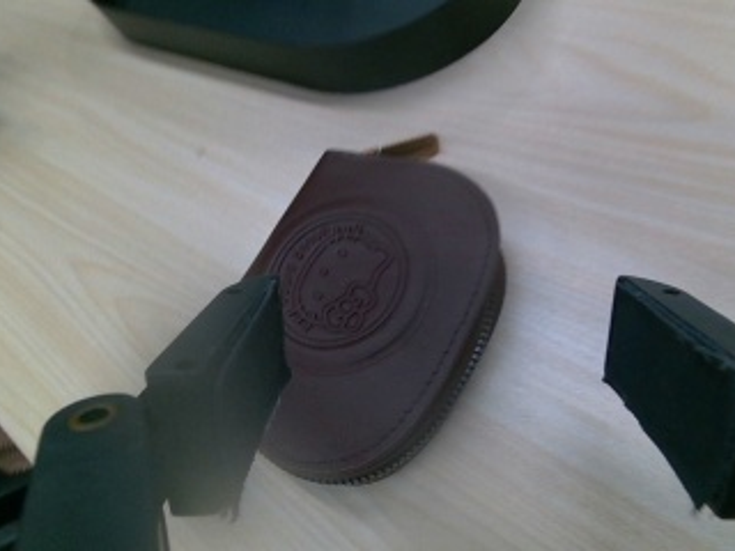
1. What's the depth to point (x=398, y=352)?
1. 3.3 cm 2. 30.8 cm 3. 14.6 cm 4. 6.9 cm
3.
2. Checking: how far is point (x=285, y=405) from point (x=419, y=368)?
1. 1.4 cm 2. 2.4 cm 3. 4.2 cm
3.
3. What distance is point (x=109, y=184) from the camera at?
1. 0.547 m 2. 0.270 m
2.
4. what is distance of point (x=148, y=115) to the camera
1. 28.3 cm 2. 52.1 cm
1.
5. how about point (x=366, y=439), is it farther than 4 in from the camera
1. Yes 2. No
1.
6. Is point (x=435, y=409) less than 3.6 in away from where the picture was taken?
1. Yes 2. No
2.
